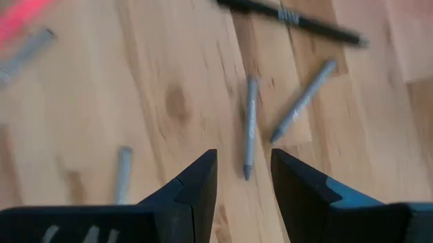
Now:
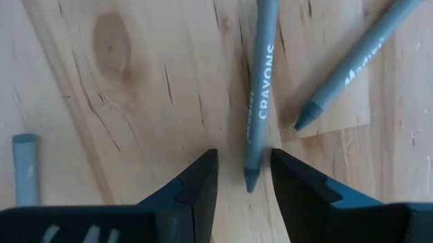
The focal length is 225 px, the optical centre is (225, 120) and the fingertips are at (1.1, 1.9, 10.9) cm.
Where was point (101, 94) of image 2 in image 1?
[167, 127]
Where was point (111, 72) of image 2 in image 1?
[173, 115]
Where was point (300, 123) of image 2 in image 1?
[272, 139]
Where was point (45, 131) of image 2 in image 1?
[135, 145]
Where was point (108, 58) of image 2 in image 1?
[172, 108]
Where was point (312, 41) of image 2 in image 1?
[275, 97]
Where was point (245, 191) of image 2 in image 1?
[245, 179]
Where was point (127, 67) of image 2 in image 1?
[182, 113]
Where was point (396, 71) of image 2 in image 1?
[322, 112]
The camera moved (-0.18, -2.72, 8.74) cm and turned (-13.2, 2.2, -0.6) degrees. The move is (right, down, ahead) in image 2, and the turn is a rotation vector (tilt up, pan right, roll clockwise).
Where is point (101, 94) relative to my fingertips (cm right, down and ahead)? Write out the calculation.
In image 1: (167, 127)
Lens distortion: small
Without the rotation = (167, 127) rotated by (13.2, -2.2, 0.6) degrees = (157, 74)
Parallax in x = 157 - 101 = 56 px
Pixels from centre = 157 - 225 = -68 px
Depth = (focal length · move right - pixels from centre · move ahead) / parallax = (225 · (-0.18) - (-68) · 8.74) / 56 = (-40.5 - (-594.32)) / 56 = 553.82 / 56 = 9.9 cm
Right of the camera = (x - centre x) · depth / focal length = (101 - 225) · 9.9 / 225 = -5.5 cm
Down from the camera = (y - centre y) · depth / focal length = (94 - 120) · 9.9 / 225 = -1.1 cm
From the fingertips = (right, down, depth) - fingertips = (-5.5, -1.1, 9.9) - (1.1, 1.9, 10.9) = (-6.6, -3.0, -1.0) cm
If I closed now, would that point be between the fingertips? no
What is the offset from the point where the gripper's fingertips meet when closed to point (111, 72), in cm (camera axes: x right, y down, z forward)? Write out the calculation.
In image 1: (173, 115)
Lens distortion: small
Without the rotation = (173, 115) rotated by (13.2, -2.2, 0.6) degrees = (162, 61)
Parallax in x = 162 - 111 = 51 px
Pixels from centre = 162 - 225 = -63 px
Depth = (focal length · move right - pixels from centre · move ahead) / parallax = (225 · (-0.18) - (-63) · 8.74) / 51 = (-40.5 - (-550.62)) / 51 = 510.12 / 51 = 10.0 cm
Right of the camera = (x - centre x) · depth / focal length = (111 - 225) · 10.0 / 225 = -5.1 cm
Down from the camera = (y - centre y) · depth / focal length = (72 - 120) · 10.0 / 225 = -2.1 cm
From the fingertips = (right, down, depth) - fingertips = (-5.1, -2.1, 10.0) - (1.1, 1.9, 10.9) = (-6.2, -4.0, -0.9) cm
If I closed now, would that point be between the fingertips? no
